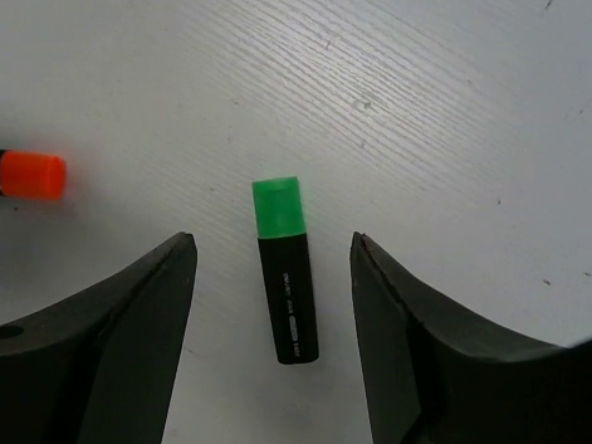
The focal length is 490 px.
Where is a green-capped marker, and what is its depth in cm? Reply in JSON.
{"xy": [277, 195], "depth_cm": 27.3}
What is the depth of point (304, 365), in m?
0.288
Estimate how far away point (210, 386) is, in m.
0.294
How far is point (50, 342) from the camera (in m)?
0.068
